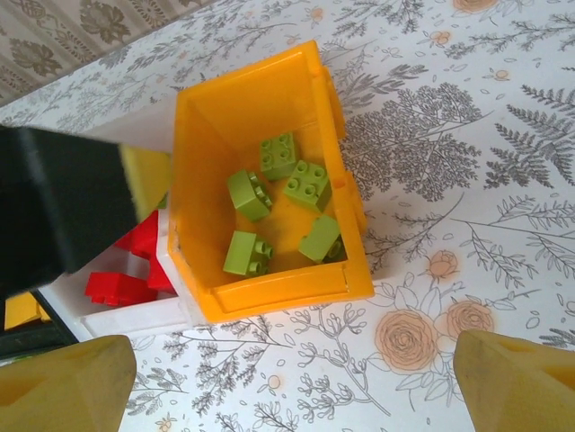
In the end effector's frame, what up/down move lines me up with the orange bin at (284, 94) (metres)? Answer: up 0.04 metres
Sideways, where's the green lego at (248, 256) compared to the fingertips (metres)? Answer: left 0.03 metres
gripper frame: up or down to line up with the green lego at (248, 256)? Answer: down
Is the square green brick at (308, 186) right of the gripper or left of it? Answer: right
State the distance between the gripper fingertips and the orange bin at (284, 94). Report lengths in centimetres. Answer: 23 centimetres
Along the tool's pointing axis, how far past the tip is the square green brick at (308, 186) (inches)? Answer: 7 inches
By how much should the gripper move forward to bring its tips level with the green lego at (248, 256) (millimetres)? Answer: 149 millimetres
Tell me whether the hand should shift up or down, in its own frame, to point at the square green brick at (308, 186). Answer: down
